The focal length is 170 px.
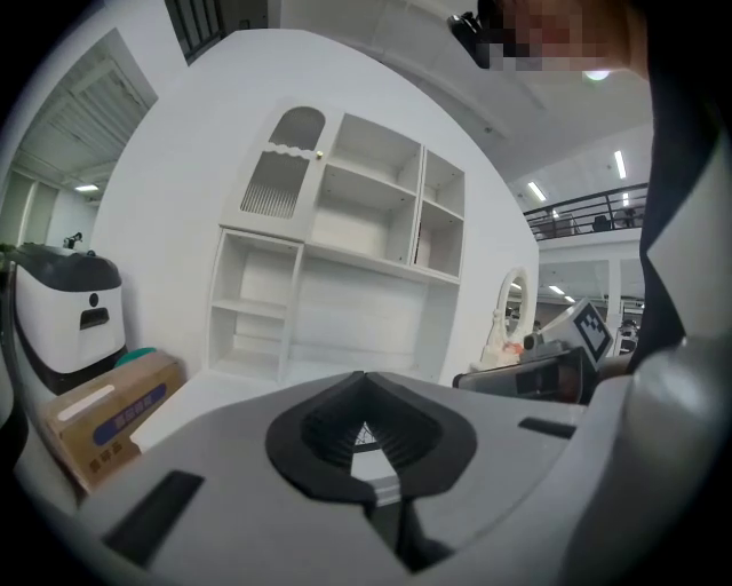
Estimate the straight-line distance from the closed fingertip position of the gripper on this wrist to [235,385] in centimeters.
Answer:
61.9

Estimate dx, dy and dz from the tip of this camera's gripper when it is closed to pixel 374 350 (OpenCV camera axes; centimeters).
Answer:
(3.2, 27.8, 79.6)

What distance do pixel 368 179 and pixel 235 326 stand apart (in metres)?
0.87

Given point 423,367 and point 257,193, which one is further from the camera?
point 423,367

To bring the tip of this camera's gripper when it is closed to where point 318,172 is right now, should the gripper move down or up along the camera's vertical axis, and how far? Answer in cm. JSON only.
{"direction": "up", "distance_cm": 47.4}

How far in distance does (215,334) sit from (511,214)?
2346 mm

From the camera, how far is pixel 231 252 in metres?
0.54

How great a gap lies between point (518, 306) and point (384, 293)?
1.52 m

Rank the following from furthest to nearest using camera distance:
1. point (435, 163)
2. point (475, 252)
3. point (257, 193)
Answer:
point (475, 252) > point (435, 163) > point (257, 193)

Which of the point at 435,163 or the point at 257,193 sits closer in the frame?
the point at 257,193

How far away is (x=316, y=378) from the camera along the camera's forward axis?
2.093 feet

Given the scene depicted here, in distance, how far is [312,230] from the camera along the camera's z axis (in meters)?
0.78

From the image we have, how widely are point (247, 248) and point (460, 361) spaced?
148.3cm

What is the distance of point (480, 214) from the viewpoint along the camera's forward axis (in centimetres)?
114.8

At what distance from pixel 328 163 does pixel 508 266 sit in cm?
163.0

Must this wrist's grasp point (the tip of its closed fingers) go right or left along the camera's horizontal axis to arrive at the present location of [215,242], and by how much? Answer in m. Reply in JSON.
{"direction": "left", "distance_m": 0.509}

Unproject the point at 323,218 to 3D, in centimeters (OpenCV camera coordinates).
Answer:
(-21.5, -35.2, 79.1)

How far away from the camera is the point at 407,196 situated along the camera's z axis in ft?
2.24

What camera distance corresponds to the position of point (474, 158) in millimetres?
1145

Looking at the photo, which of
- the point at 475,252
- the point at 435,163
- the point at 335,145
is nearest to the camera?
the point at 335,145

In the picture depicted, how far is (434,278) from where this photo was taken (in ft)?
2.47

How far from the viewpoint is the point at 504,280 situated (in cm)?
126.8

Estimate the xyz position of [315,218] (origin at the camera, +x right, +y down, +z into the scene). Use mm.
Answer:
(-251, -348, 777)

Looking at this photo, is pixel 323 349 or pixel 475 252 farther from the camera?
pixel 475 252

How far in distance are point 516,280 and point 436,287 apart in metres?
1.13

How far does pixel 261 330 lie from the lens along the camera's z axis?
72.5cm

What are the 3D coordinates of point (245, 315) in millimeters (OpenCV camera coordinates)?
(-569, 119, 703)
